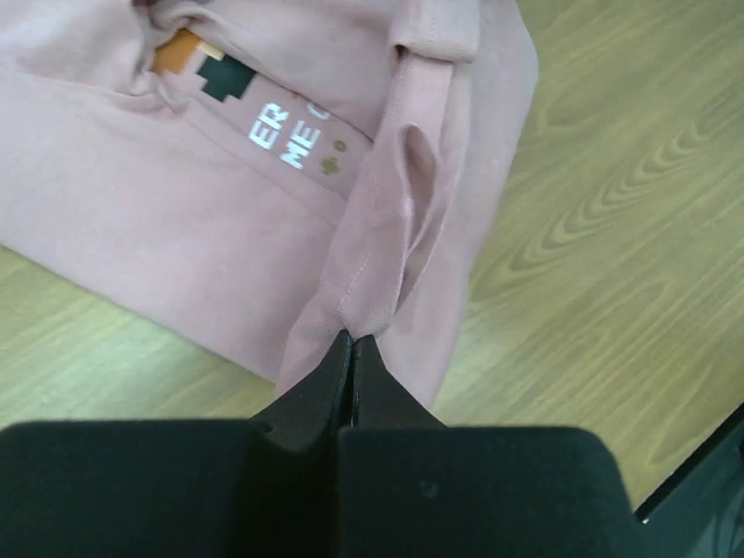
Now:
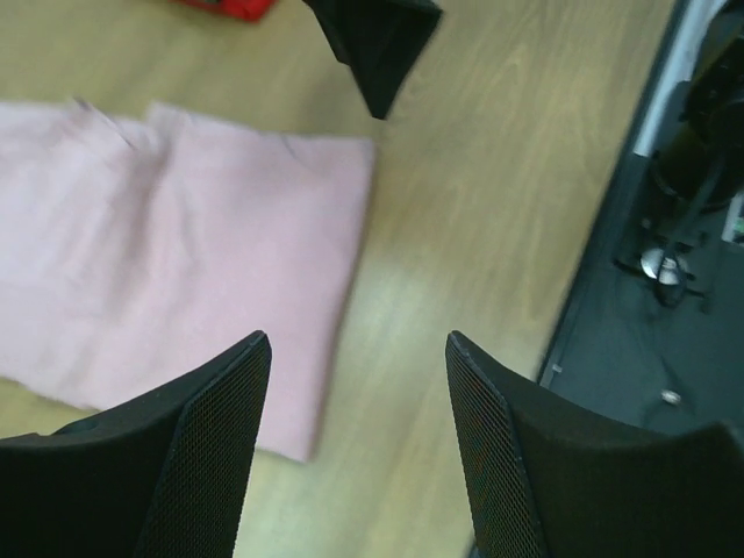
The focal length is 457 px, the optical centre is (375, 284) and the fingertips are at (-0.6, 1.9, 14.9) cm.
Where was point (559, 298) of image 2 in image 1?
[685, 457]
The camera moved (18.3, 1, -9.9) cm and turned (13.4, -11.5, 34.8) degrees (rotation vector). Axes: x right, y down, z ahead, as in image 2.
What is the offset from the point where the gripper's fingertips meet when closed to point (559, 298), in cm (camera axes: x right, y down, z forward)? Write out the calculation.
Match in image 1: (685, 457)
Lens distortion: small
Corrected for the turn = (685, 457) rotated by (-13.4, 11.5, -34.8) degrees = (970, 321)
Shift in x = 970 - 559 = 411 px
Pixels from centre = 970 - 375 = 595 px
Depth = (focal length * move right - pixels from centre * move ahead) / shift = (457 * 18.3 - 595 * (-9.9)) / 411 = (8363.1 - (-5890.5)) / 411 = 14253.6 / 411 = 34.7 cm
Right of the camera = (x - centre x) * depth / focal length = (559 - 375) * 34.7 / 457 = 14.0 cm
Down from the camera = (y - centre y) * depth / focal length = (298 - 284) * 34.7 / 457 = 1.1 cm
Offset = (right, down, depth) - fingertips = (14.0, 1.1, 34.7) - (-0.6, 1.9, 14.9) = (14.6, -0.8, 19.8) cm
Between the fingers? no
